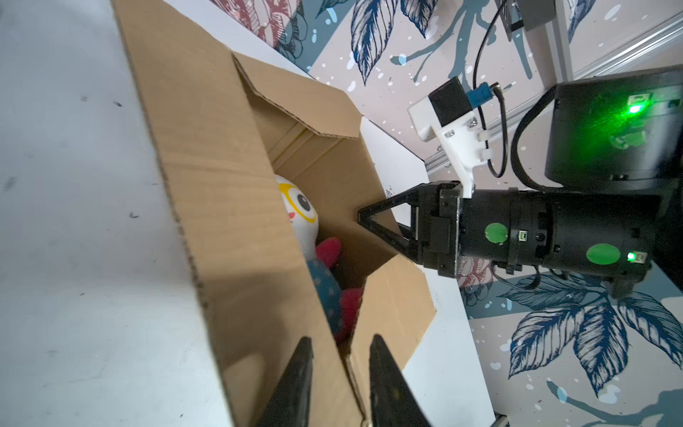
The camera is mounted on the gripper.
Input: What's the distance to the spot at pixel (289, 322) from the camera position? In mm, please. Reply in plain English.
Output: Approximately 110mm.
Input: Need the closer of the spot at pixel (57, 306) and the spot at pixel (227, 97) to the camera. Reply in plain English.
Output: Pretty sure it's the spot at pixel (227, 97).
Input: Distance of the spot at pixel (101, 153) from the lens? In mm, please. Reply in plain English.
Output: About 225mm.
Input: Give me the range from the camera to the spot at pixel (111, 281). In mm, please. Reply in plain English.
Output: That's 199mm.
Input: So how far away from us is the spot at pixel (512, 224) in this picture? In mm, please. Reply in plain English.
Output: Roughly 179mm.
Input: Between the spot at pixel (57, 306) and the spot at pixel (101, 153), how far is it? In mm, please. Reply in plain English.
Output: They're about 127mm apart.
